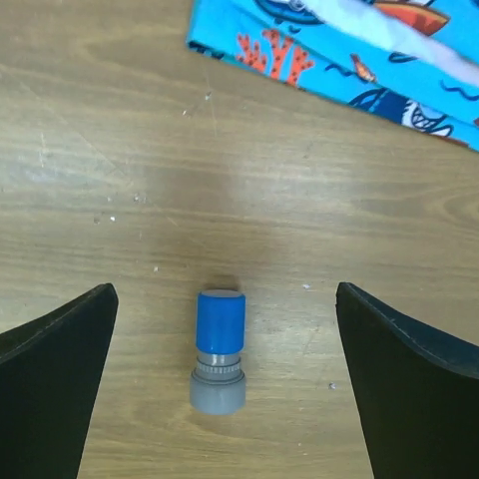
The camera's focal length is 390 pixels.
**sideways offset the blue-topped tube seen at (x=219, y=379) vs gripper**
Left: 0.5 cm

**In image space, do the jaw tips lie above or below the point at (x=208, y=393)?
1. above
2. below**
1

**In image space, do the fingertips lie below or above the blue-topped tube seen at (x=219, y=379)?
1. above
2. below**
1

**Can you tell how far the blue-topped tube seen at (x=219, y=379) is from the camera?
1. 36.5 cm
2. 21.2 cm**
2

